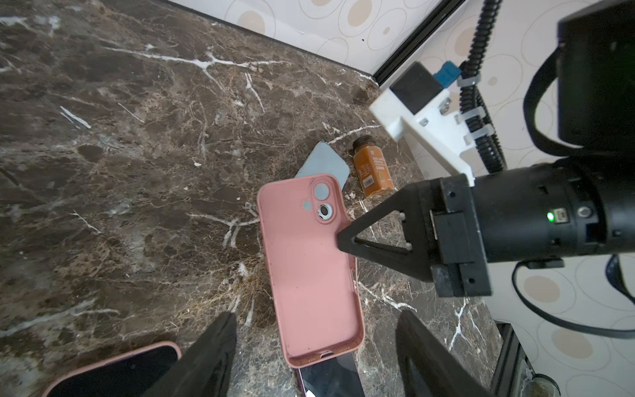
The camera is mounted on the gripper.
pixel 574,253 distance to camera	12.4 cm
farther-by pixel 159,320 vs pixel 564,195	6.1 cm
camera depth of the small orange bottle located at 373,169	38.9 cm
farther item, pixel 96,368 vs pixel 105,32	Pixel 105,32
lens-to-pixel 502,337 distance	52.4 cm
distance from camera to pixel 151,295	18.7 cm
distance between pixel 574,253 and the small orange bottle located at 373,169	27.9 cm
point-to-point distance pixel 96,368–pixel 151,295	5.0 cm
